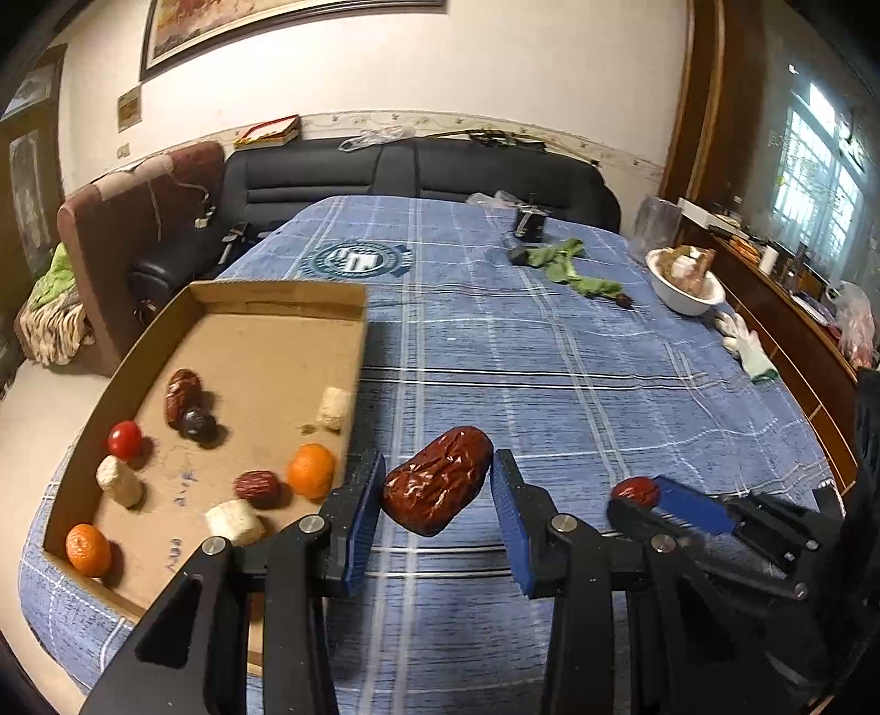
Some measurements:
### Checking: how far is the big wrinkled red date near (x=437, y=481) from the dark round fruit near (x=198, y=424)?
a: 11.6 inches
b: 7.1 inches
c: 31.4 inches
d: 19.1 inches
b

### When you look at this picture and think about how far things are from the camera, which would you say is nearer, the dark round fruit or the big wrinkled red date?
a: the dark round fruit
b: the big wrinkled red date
b

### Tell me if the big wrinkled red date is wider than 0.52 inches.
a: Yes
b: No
a

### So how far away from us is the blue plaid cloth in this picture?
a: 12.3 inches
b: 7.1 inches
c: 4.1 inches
a

